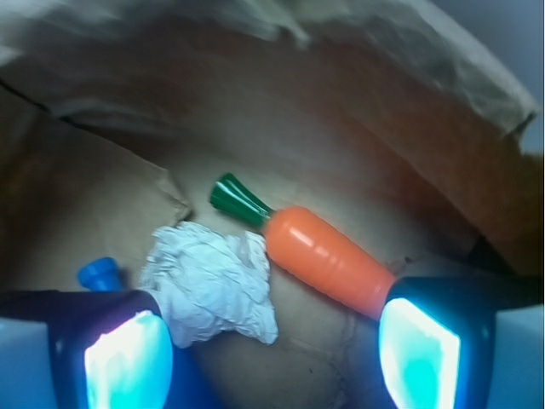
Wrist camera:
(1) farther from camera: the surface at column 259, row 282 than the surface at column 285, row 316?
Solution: no
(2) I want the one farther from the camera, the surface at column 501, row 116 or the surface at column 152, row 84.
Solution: surface at column 152, row 84
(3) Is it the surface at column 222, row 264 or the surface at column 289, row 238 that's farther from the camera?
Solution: surface at column 289, row 238
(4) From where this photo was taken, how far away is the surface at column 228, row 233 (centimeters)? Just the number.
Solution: 14.6
